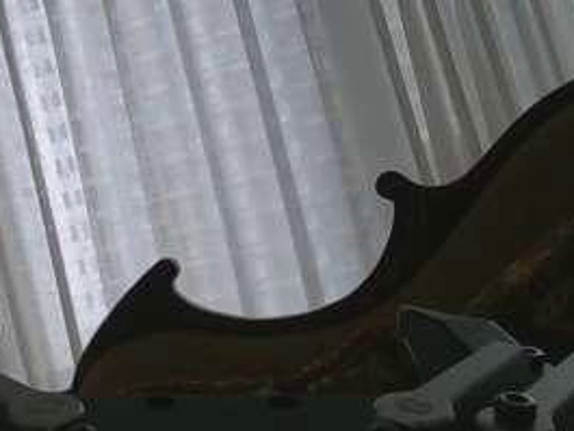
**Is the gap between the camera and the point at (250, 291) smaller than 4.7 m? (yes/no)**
yes

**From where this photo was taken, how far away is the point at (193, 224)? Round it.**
2.5 m

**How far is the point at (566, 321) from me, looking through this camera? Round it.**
1.6 m

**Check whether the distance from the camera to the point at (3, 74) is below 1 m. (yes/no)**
no

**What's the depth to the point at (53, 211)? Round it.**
2.6 m

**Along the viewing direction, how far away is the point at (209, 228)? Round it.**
2.5 m

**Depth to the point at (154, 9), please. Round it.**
2.5 m

